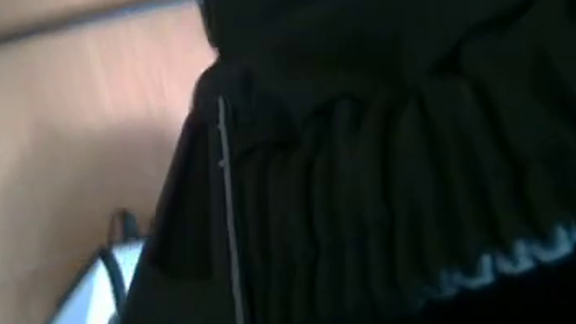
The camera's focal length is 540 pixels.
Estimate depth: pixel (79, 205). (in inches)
~41.4 in
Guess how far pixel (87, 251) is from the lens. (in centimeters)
~105.5 cm
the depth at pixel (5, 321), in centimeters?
~99.3 cm
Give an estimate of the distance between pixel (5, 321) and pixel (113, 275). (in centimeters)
~36.0 cm
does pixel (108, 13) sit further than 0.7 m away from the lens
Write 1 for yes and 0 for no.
1
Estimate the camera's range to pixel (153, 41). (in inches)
~43.7 in
